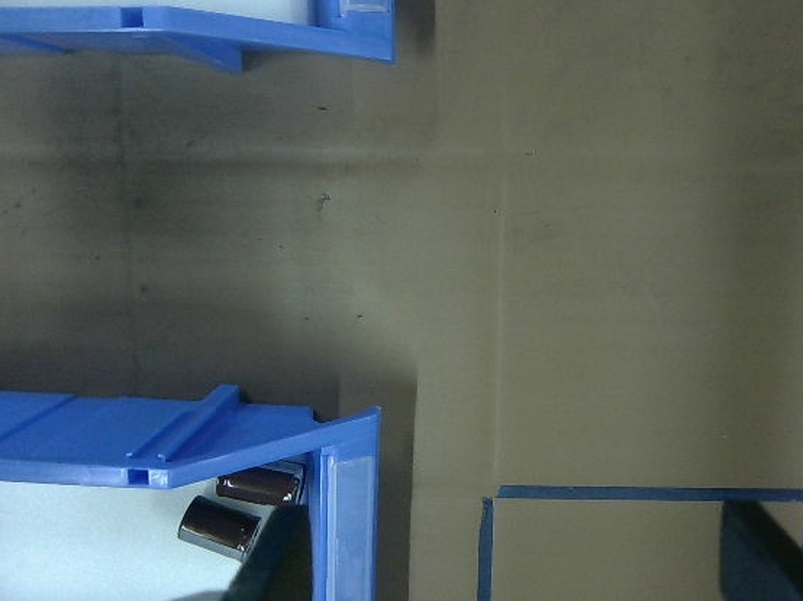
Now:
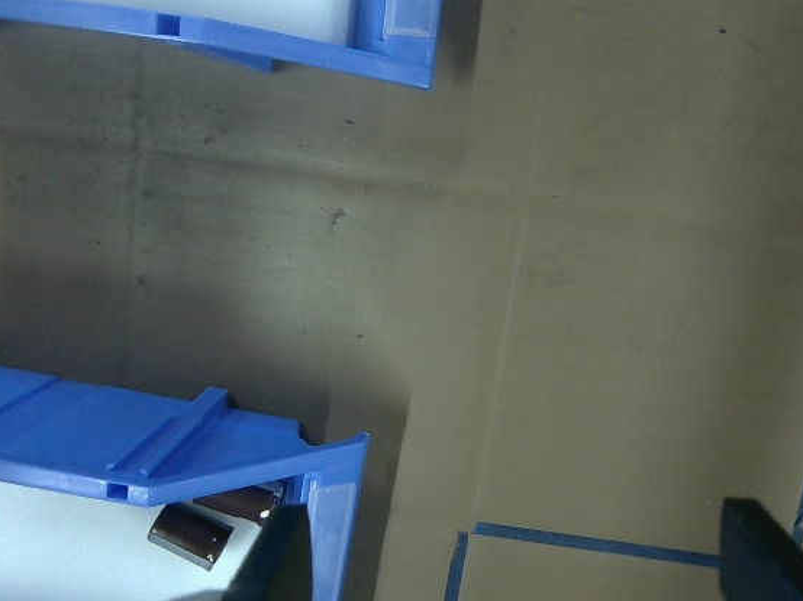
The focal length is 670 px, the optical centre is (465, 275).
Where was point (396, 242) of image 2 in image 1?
[383, 219]
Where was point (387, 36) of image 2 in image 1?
[345, 13]
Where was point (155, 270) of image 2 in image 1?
[155, 277]
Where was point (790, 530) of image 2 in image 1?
out of view
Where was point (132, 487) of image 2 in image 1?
[152, 471]
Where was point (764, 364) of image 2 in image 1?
[758, 291]
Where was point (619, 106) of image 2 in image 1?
[580, 57]
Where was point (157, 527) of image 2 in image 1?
[185, 524]
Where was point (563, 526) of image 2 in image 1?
[584, 479]
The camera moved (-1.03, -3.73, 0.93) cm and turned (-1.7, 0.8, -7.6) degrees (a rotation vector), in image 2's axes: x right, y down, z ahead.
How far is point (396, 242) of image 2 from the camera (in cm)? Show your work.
Same point in image 1: (383, 219)
Lens distortion: small
Without the rotation = (383, 219) rotated by (1.7, -0.8, 7.6) degrees = (383, 188)
Shift in y = 188 - 242 = -54 px
Pixels from centre = 188 - 275 = -87 px
Depth = (focal length × move down - pixels from centre × move ahead) / shift = (670 × (-3.73) - (-87) × 0.93) / (-54) = (-2499.1 - (-80.91)) / (-54) = -2418.19 / (-54) = 44.8 cm
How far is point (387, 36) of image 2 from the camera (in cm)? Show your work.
Same point in image 1: (345, 13)
Lens distortion: small
Without the rotation = (345, 13) rotated by (1.7, -0.8, 7.6) degrees = (371, -25)
Shift in y = -25 - 36 = -61 px
Pixels from centre = -25 - 275 = -300 px
Depth = (focal length × move down - pixels from centre × move ahead) / shift = (670 × (-3.73) - (-300) × 0.93) / (-61) = (-2499.1 - (-279)) / (-61) = -2220.1 / (-61) = 36.4 cm
